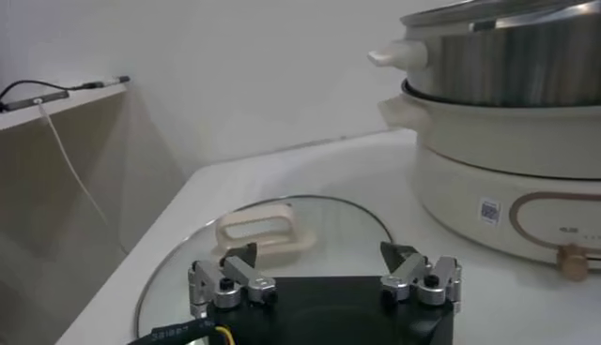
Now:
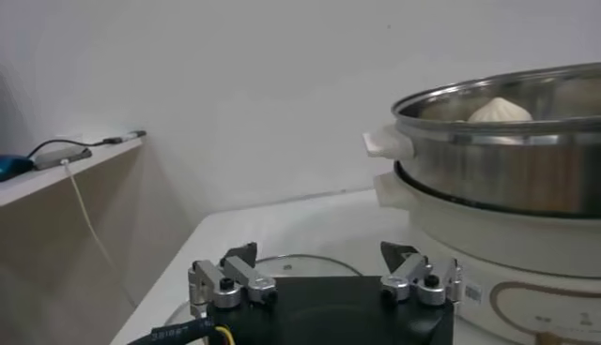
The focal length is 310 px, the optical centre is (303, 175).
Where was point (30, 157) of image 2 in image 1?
[1, 99]
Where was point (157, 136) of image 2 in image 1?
[141, 84]
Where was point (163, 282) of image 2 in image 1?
[157, 229]
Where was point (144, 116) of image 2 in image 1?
[126, 60]
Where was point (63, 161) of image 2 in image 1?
[36, 100]
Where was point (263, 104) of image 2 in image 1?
[255, 43]
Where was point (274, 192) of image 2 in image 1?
[270, 141]
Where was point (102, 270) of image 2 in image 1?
[95, 228]
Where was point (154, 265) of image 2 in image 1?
[148, 222]
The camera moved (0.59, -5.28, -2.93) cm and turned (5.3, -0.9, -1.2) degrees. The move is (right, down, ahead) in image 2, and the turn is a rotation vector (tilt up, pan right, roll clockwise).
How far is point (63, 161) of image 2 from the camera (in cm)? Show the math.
Match in image 1: (36, 100)
Lens distortion: small
With the camera's turn undone = (36, 100) rotated by (-5.3, 0.9, 1.2) degrees = (50, 125)
Parallax in y = 125 - 161 = -36 px
Pixels from centre = 125 - 175 = -50 px
Depth = (focal length * move down - pixels from centre * move ahead) / parallax = (310 * (-5.28) - (-50) * (-2.93)) / (-36) = (-1636.8 - 146.5) / (-36) = -1783.3 / (-36) = 49.5 cm
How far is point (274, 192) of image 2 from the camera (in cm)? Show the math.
Match in image 1: (270, 141)
Lens distortion: small
With the camera's turn undone = (270, 141) rotated by (-5.3, 0.9, 1.2) degrees = (276, 169)
Parallax in y = 169 - 192 = -23 px
Pixels from centre = 169 - 175 = -6 px
Depth = (focal length * move down - pixels from centre * move ahead) / parallax = (310 * (-5.28) - (-6) * (-2.93)) / (-23) = (-1636.8 - 17.58) / (-23) = -1654.38 / (-23) = 71.9 cm
